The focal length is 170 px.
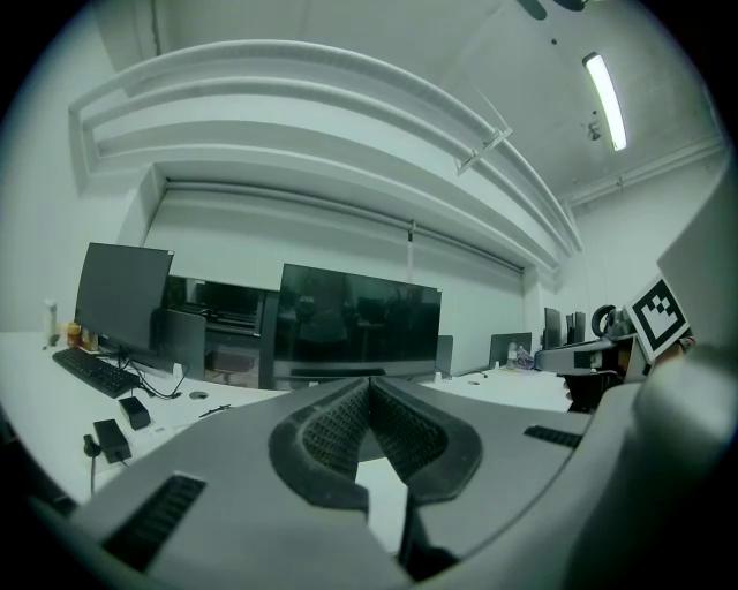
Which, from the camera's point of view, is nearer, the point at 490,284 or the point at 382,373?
the point at 382,373

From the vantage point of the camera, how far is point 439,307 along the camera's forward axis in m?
0.727

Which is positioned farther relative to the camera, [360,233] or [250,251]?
[360,233]

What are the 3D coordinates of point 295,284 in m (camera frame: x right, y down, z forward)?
(-0.229, -0.028, 0.525)

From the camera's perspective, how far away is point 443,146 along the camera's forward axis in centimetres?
80.1

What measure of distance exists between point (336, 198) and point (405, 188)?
0.456m

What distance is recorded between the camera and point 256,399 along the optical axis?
1.613 feet

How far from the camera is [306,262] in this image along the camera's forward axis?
98.2 cm

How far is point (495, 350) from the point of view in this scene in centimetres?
107.3

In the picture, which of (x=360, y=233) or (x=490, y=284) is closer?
(x=360, y=233)

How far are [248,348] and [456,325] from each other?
147.5 centimetres

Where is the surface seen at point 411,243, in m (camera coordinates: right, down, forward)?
(0.316, -0.373, 1.273)

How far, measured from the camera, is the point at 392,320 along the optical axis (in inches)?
25.08

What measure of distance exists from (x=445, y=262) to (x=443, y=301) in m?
0.337

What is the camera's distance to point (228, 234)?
0.830 meters

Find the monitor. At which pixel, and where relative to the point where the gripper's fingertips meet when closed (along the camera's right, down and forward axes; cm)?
[358,327], offset (-4.5, 6.5, 47.7)

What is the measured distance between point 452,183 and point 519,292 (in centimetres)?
177.1

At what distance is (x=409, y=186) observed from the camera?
43.48 inches
